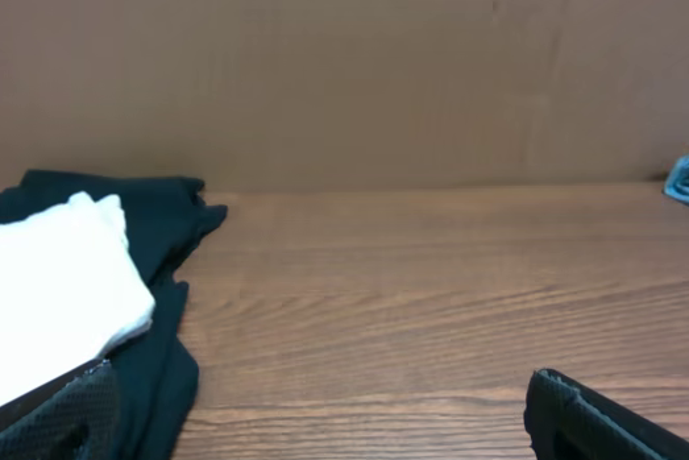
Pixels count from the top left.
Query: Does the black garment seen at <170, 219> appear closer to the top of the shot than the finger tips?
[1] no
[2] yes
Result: [2] yes
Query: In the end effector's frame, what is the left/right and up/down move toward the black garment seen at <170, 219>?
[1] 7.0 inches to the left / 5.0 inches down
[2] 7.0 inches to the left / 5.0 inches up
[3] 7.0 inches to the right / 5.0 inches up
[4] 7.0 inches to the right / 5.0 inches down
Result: [1] 7.0 inches to the left / 5.0 inches down
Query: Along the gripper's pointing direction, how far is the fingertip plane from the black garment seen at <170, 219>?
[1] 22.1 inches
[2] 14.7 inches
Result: [2] 14.7 inches
